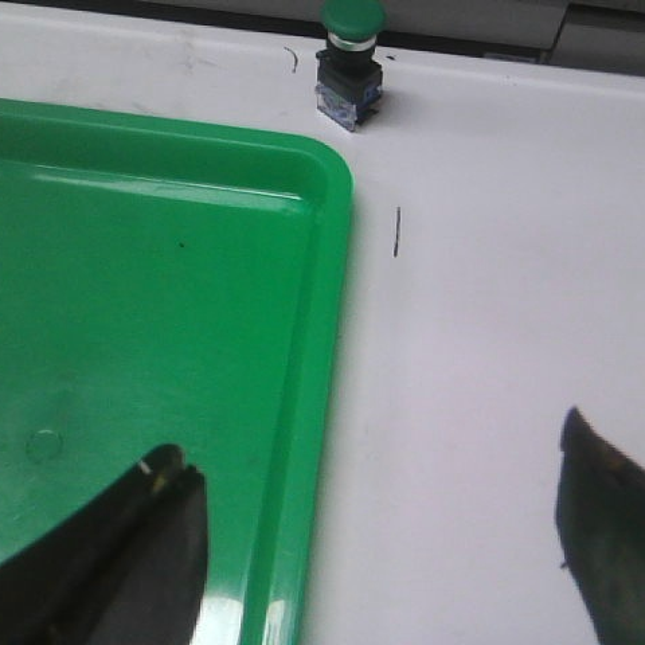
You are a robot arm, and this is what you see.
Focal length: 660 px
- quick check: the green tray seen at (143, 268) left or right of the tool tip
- Left.
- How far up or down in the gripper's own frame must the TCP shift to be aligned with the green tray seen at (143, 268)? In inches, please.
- Down: 1.5 in.
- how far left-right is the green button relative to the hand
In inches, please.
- Left: 0.4 in.
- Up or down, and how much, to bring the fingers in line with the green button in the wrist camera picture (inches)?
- Up: 3.5 in.
